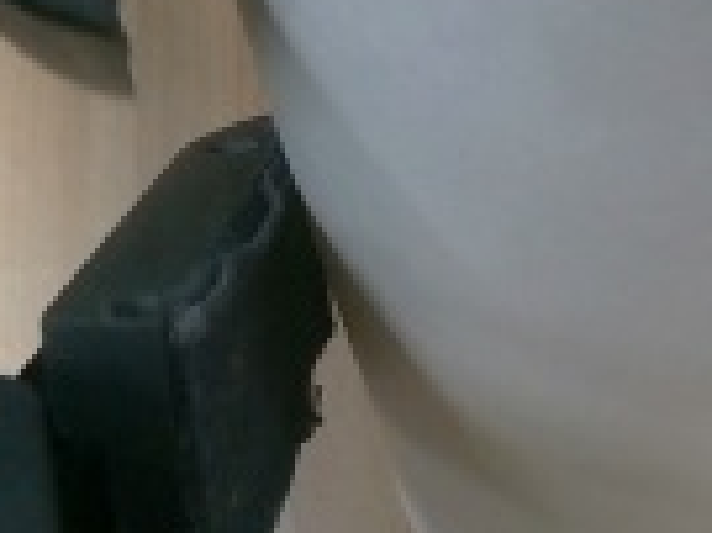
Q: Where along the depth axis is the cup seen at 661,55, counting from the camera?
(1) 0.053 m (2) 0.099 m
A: 1
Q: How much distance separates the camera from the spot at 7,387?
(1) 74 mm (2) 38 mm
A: 1
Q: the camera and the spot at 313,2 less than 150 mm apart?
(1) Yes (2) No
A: 1
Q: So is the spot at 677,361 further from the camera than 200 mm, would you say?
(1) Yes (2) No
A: 2
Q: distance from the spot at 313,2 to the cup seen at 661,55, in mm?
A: 19 mm
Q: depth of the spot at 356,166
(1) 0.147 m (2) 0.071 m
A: 2
